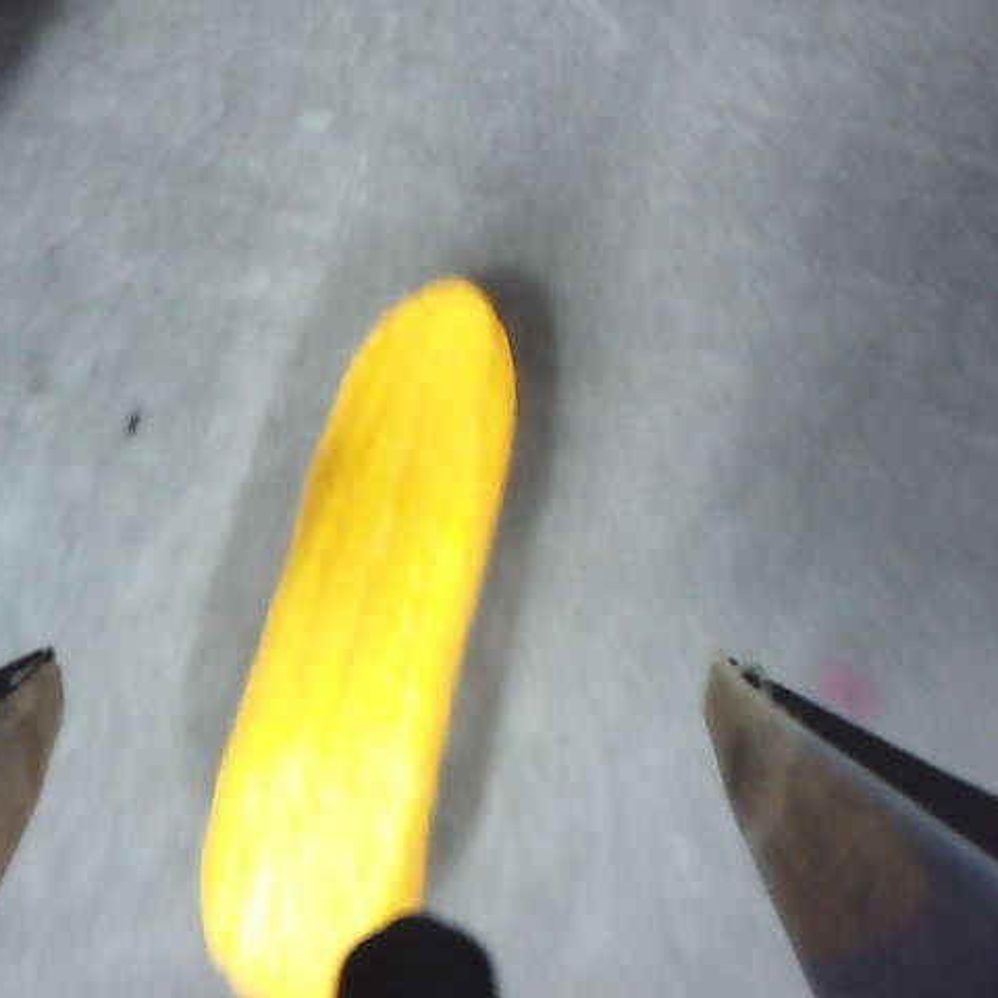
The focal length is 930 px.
Query: wrist view, fingers at the yellow corn located at [314, 857], up or down?
[A] down
[B] up
Result: A
Query: Lateral offset, tool tip to the yellow corn located at [314, 857]? In cm, please.
Result: 1.6 centimetres to the left
Query: How far ahead of your fingertips is the yellow corn located at [314, 857], counting only the way the gripper faces? In cm, please.
Result: 1.7 centimetres
